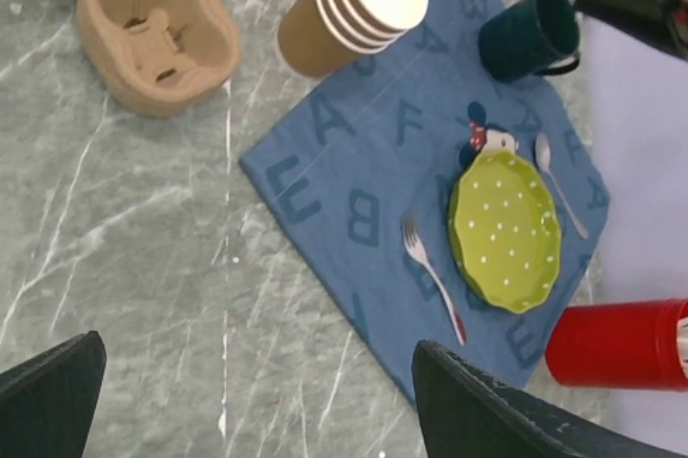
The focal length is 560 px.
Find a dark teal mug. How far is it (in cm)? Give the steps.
Position in the image: (527, 33)
Edges: (479, 41), (578, 26)
Size in the image = √((578 − 479)² + (41 − 26)²) = 100 px
True size ≈ 11.6 cm
Distance from the camera = focal length × true size ÷ size in the image = 560 × 11.6 ÷ 100 = 65.0 cm
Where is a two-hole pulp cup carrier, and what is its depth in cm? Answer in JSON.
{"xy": [139, 13], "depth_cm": 42.7}
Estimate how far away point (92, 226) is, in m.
0.426
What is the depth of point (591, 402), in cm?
74.5
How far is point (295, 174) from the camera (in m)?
0.512
